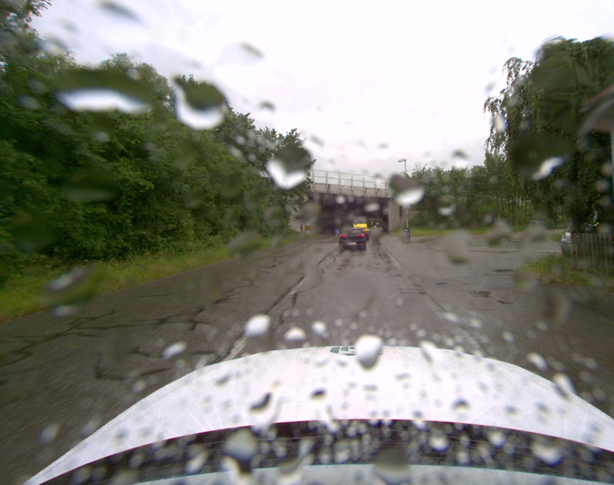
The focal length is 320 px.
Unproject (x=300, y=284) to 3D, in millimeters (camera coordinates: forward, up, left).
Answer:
(8552, -1064, 117)

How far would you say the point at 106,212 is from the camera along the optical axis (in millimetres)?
12625

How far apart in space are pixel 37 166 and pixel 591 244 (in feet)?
48.5

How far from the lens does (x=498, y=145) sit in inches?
375

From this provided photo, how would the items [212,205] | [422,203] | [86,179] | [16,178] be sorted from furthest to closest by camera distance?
[422,203] > [212,205] > [86,179] > [16,178]

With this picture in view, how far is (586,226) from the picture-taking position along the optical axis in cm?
811

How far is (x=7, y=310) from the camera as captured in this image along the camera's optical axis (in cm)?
670

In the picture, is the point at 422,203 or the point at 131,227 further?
the point at 422,203

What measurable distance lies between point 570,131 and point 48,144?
16.1 meters

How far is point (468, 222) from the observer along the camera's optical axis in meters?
54.6

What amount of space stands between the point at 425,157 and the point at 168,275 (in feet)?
70.9

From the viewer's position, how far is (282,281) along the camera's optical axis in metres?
9.28

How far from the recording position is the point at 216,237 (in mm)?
19404

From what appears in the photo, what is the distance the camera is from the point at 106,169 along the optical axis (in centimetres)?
1160

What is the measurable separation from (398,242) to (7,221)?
2349cm

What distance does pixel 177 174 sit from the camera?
14.2 meters

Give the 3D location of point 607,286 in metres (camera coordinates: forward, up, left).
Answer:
(6.48, -1.01, -6.89)

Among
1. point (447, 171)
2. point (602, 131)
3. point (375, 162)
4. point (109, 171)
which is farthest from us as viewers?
point (447, 171)

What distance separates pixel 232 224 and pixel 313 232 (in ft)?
121

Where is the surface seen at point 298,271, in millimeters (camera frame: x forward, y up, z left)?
(11231, -977, 210)

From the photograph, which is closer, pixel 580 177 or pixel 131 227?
pixel 580 177

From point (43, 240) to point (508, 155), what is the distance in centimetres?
1380
